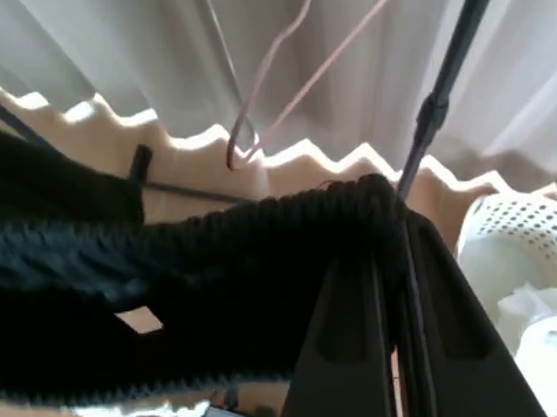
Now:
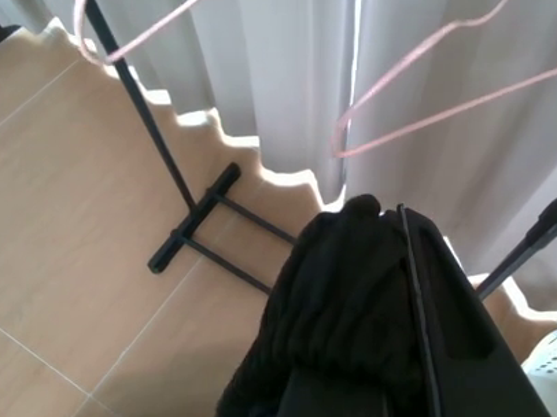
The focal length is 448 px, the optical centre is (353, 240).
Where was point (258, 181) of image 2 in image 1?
[172, 153]
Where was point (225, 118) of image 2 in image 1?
[112, 102]
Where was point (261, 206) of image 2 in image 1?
[184, 175]
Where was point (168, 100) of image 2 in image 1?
[44, 101]
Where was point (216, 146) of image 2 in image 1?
[114, 131]
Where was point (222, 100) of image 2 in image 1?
[102, 86]
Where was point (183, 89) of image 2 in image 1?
[55, 87]
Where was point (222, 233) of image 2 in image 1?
[159, 216]
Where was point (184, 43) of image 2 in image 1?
[33, 39]
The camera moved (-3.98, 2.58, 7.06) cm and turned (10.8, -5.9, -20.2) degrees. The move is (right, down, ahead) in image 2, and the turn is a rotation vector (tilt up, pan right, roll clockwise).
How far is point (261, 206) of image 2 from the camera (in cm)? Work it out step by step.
In image 1: (184, 175)
Lens distortion: small
Corrected for the turn = (184, 175) rotated by (-10.8, 5.9, 20.2) degrees = (253, 215)
Parallax in y = 215 - 206 = 9 px, too small to triangulate
Depth by eye ≈ 137.4 cm
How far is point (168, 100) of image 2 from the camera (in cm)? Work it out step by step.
In image 1: (44, 101)
Lens distortion: small
Corrected for the turn = (44, 101) rotated by (-10.8, 5.9, 20.2) degrees = (166, 114)
Parallax in y = 114 - 100 = 14 px
Pixels from centre = 114 - 240 = -126 px
Depth = (focal length × move down - pixels from centre × move ahead) / parallax = (448 × 2.58 - (-126) × 7.06) / 14 = (1155.84 - (-889.56)) / 14 = 2045.4 / 14 = 146.1 cm
